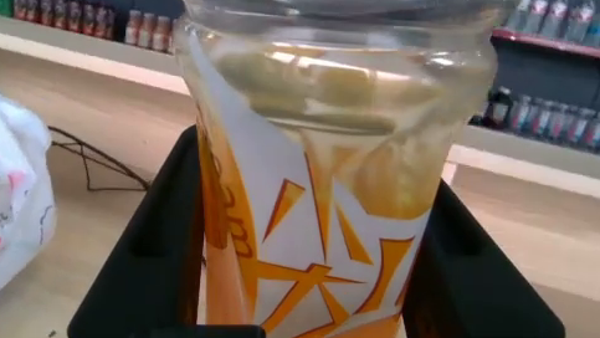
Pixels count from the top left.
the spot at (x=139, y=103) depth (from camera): 53.8 centimeters
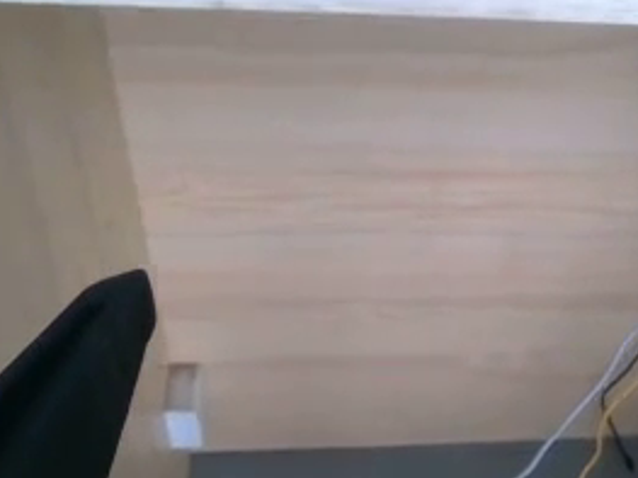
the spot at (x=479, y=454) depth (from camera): 113.4 centimeters
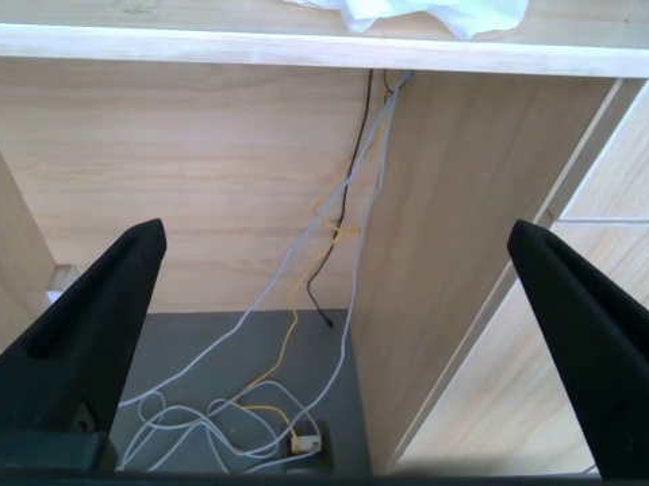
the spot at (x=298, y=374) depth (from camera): 108.2 centimeters
